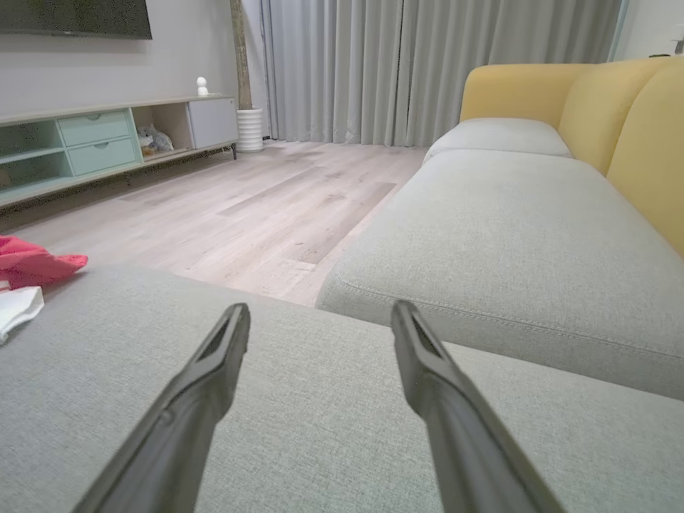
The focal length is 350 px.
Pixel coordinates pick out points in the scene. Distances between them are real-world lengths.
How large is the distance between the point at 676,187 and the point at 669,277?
382mm

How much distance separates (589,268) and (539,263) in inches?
2.64

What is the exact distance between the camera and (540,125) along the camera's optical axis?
206.3 centimetres

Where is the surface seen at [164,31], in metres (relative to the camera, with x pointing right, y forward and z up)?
(-1.296, 2.559, 1.641)

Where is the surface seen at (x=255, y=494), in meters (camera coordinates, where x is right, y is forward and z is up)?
(-0.052, 0.195, -0.143)

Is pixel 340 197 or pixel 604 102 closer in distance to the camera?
pixel 604 102

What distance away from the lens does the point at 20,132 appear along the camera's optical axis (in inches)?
70.58

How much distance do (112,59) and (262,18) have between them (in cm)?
188.0

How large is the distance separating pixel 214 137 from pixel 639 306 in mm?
2869

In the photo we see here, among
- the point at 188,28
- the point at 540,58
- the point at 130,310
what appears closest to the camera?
the point at 130,310

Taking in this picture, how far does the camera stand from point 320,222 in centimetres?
170.9

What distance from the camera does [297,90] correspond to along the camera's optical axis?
377.7 centimetres

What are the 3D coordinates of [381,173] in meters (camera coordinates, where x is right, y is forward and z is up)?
(0.278, 2.599, 0.590)

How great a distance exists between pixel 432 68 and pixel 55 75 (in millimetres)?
2856

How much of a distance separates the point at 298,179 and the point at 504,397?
91.38 inches

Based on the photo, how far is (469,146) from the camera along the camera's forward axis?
5.168ft

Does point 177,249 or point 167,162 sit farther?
point 167,162

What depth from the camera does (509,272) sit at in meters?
0.508

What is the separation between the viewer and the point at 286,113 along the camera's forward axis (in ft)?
12.826

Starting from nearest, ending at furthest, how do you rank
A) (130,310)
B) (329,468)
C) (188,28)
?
(329,468)
(130,310)
(188,28)

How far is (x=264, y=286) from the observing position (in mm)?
1159

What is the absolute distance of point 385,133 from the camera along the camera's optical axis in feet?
11.940

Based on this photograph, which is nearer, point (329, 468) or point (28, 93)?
point (329, 468)
